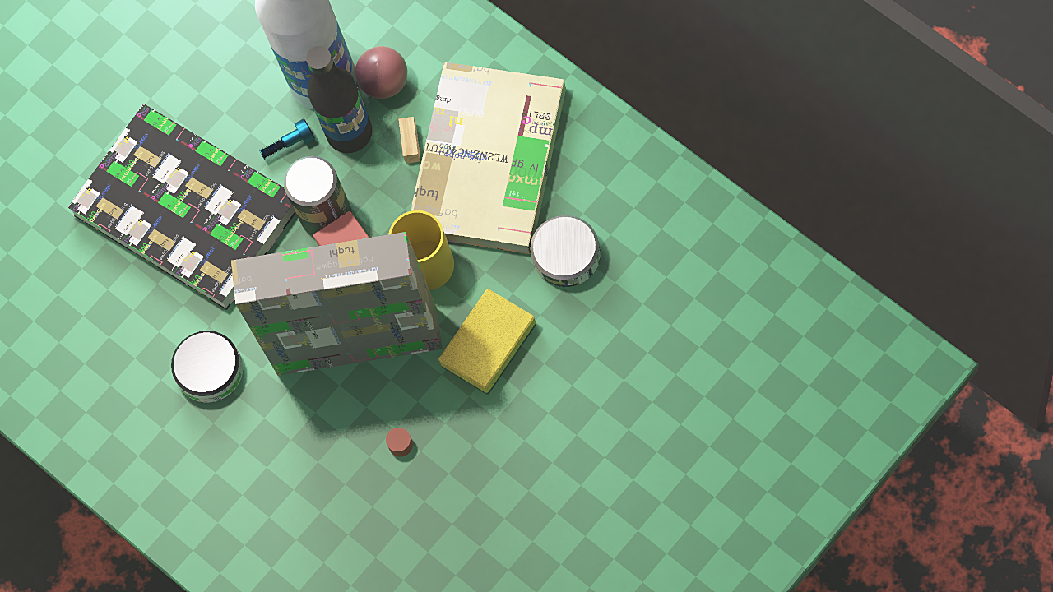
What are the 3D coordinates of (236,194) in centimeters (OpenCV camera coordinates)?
(-36.4, -12.8, 378.9)

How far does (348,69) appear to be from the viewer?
12.476ft

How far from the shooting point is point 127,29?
3.916 metres

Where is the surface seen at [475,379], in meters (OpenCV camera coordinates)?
(-0.062, 0.102, 3.676)

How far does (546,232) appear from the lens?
3723mm

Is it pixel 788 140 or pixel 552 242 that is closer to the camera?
pixel 552 242

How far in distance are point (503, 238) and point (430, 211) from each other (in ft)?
0.328

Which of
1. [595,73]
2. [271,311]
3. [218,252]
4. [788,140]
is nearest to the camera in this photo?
[271,311]

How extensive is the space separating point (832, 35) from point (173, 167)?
0.855 m

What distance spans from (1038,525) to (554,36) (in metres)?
0.989

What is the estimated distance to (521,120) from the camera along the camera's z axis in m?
3.783

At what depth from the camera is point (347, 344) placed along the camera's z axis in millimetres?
3659

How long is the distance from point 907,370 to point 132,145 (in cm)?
101.6

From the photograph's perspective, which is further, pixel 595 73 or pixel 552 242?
pixel 595 73

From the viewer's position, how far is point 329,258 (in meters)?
3.488

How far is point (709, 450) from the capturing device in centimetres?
364.4

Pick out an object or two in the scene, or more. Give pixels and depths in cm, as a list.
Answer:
- box (337, 303): 352.5 cm
- can (315, 192): 367.8 cm

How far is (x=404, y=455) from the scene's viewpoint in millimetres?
3679
